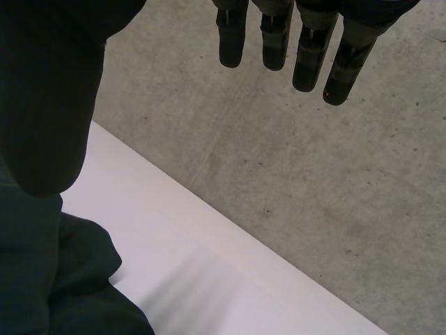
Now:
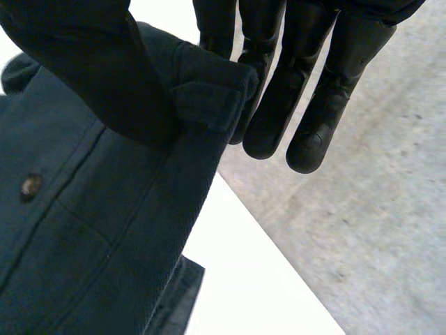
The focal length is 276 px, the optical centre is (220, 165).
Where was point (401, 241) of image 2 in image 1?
[306, 167]
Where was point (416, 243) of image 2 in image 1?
[318, 165]
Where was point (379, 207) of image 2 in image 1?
[284, 143]
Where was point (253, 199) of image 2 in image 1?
[176, 167]
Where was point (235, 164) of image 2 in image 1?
[150, 138]
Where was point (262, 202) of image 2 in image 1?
[185, 167]
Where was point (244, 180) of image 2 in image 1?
[162, 151]
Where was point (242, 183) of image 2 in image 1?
[161, 155]
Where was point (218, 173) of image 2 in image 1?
[135, 151]
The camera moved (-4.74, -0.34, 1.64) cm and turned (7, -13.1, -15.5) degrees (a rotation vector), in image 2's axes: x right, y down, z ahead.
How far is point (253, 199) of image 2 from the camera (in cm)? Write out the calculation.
Same point in image 1: (176, 167)
Lens distortion: small
With the camera's turn undone = (176, 167) rotated by (-7, 13.1, 15.5) degrees = (235, 197)
Shift in x = 235 - 253 = -18 px
Pixels from centre = 235 - 220 = 15 px
Depth = (focal length * move right - pixels from centre * move ahead) / shift = (276 * (-4.74) - 15 * 1.64) / (-18) = (-1308.24 - 24.6) / (-18) = -1332.84 / (-18) = 74.0 cm
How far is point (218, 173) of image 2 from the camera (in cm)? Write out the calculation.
Same point in image 1: (135, 151)
Lens distortion: small
With the camera's turn undone = (135, 151) rotated by (-7, 13.1, 15.5) degrees = (202, 171)
Shift in x = 202 - 218 = -16 px
Pixels from centre = 202 - 220 = -18 px
Depth = (focal length * move right - pixels from centre * move ahead) / shift = (276 * (-4.74) - (-18) * 1.64) / (-16) = (-1308.24 - (-29.52)) / (-16) = -1278.72 / (-16) = 79.9 cm
